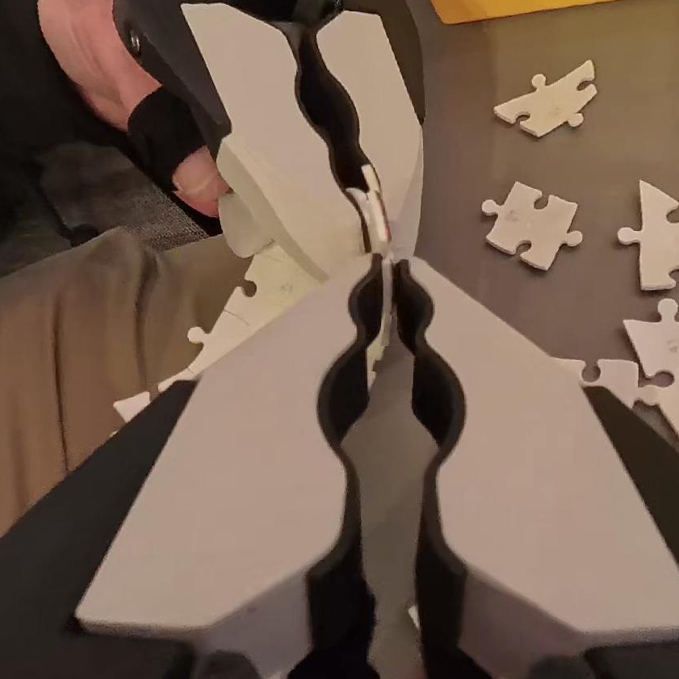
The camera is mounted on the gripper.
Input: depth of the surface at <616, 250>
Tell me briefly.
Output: Looks like 8.1 inches.
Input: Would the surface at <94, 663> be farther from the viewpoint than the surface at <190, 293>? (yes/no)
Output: No.
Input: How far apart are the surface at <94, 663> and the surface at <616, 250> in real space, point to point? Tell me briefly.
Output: 7.6 inches or so.
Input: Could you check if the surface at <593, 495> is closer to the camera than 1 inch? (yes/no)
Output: No.
